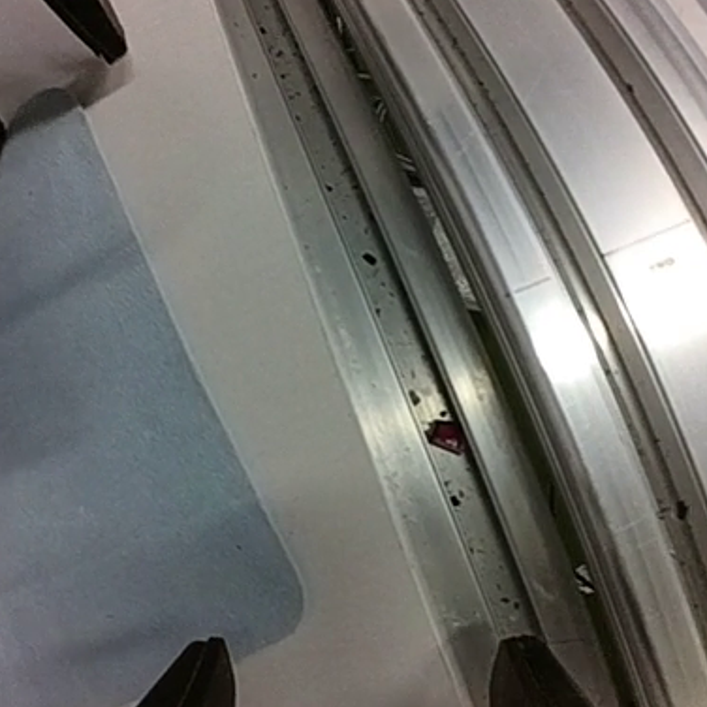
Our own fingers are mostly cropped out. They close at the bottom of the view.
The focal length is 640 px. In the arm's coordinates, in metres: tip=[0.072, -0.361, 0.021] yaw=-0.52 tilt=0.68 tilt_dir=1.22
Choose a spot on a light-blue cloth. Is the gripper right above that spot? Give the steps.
Light-blue cloth: at (32, 516)
Where the gripper would land: (372, 650)
Gap right in the picture ≈ -0.073 m
Gap up in the picture ≈ 0.021 m
Picture right, in the arm's axes = (cos(yaw), sin(yaw)) = (cos(-0.52), sin(-0.52)) = (0.868, -0.497)
Picture up, in the arm's axes = (-sin(yaw), cos(yaw)) = (0.497, 0.868)
Move = gap right × picture right + gap up × picture up = -0.073 × (0.868, -0.497) + 0.021 × (0.497, 0.868) = (-0.053, 0.055) m
Target = tip + move = (0.072, -0.361) + (-0.053, 0.055) = (0.019, -0.306) m
Distance to move = √((-0.053)² + 0.055²) = 0.076 m
Lined up (within 0.02 m)? 0.076 ≥ 0.02, so no
